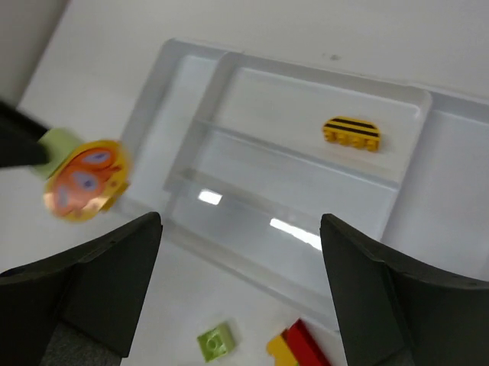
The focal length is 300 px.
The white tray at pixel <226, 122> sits 0.288 metres from the gripper's fingertips.
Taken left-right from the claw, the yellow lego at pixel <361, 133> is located 0.124 metres to the right.
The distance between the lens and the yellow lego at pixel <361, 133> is 0.325 metres.
